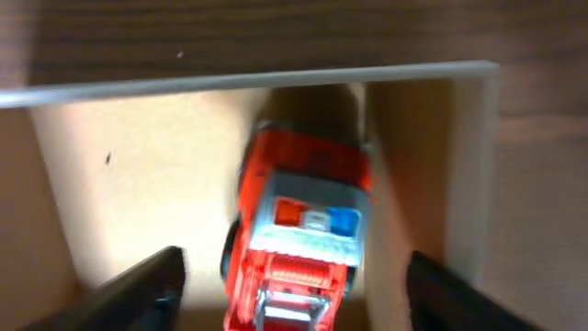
How much should the claw move across and up or down to aim at the truck seen at 308,216?
6 mm right, 12 mm up.

how far forward along the gripper's pointing direction is the truck seen at 308,216 relative to the finger tips
~15 mm.

